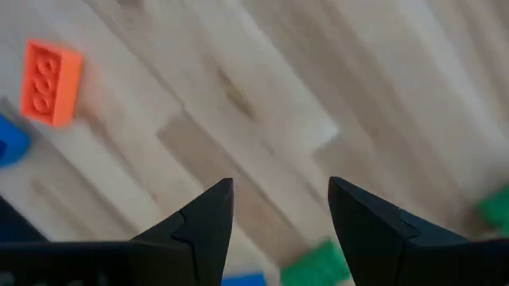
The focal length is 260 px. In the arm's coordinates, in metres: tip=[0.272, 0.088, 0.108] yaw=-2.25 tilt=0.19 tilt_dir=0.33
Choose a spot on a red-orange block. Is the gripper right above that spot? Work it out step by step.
Red-orange block: at (52, 71)
Where the gripper would land: (294, 130)
Error right in the image ~ -0.193 m
Error up in the image ~ 0.050 m
Image right, in the arm's axes = (cos(yaw), sin(yaw)) = (cos(-2.25), sin(-2.25)) = (-0.628, -0.778)
Image up, in the arm's axes = (-sin(yaw), cos(yaw)) = (0.778, -0.628)
Move = error right * image right + error up * image up = -0.193 * (-0.628, -0.778) + 0.050 * (0.778, -0.628) = (0.160, 0.119) m
Goal = tip + move = (0.272, 0.088) + (0.160, 0.119) = (0.432, 0.207) m
Length of the move = sqrt(0.160**2 + 0.119**2) = 0.199 m
Lined up (within 0.02 m)? 0.199 >= 0.02, so no
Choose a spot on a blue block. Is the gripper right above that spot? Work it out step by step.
Blue block: at (14, 140)
Where the gripper would land: (294, 130)
Error right in the image ~ -0.251 m
Error up in the image ~ -0.011 m
Image right, in the arm's axes = (cos(yaw), sin(yaw)) = (cos(-2.25), sin(-2.25)) = (-0.628, -0.778)
Image up, in the arm's axes = (-sin(yaw), cos(yaw)) = (0.778, -0.628)
Move = error right * image right + error up * image up = -0.251 * (-0.628, -0.778) + (-0.011) * (0.778, -0.628) = (0.149, 0.202) m
Goal = tip + move = (0.272, 0.088) + (0.149, 0.202) = (0.421, 0.290) m
Length of the move = sqrt(0.149**2 + 0.202**2) = 0.251 m
Lined up (within 0.02 m)? 0.251 >= 0.02, so no
